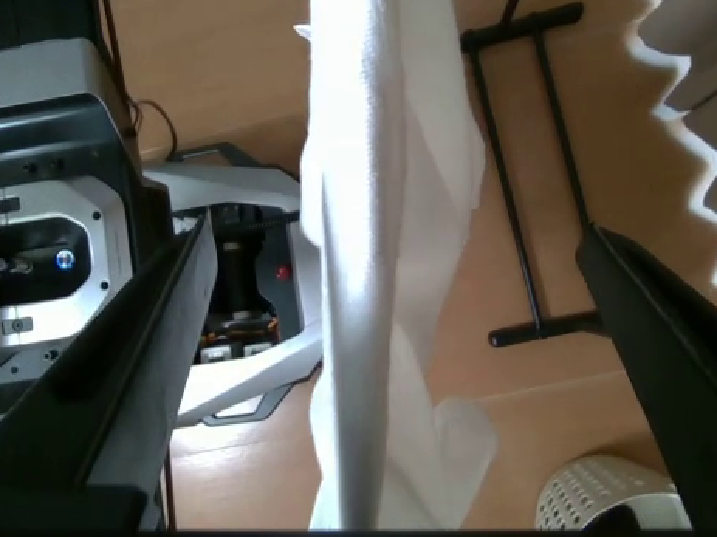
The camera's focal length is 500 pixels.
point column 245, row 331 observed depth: 105.9 cm
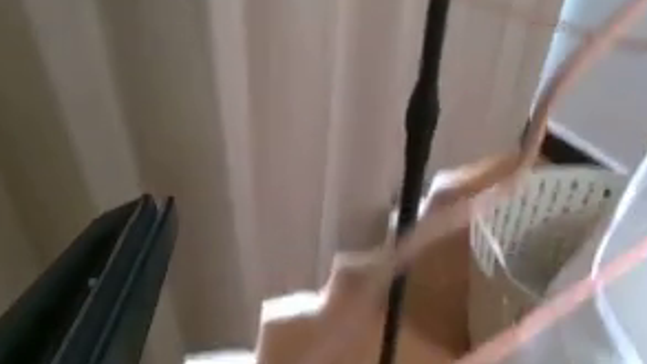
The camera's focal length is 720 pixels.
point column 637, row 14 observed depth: 146.8 cm
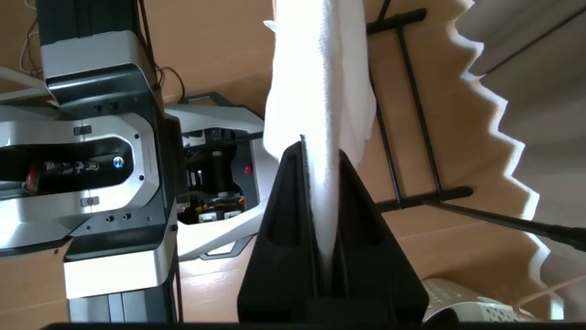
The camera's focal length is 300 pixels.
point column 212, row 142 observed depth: 103.9 cm
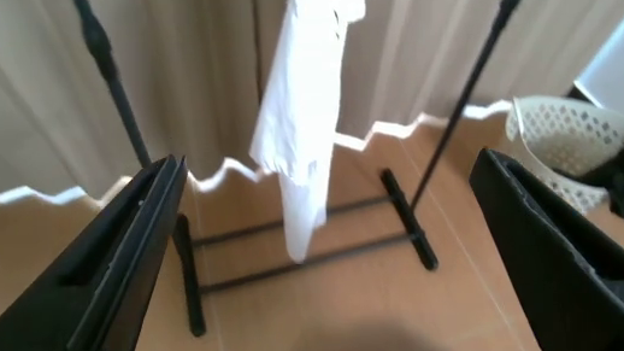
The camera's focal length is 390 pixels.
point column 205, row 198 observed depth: 139.7 cm
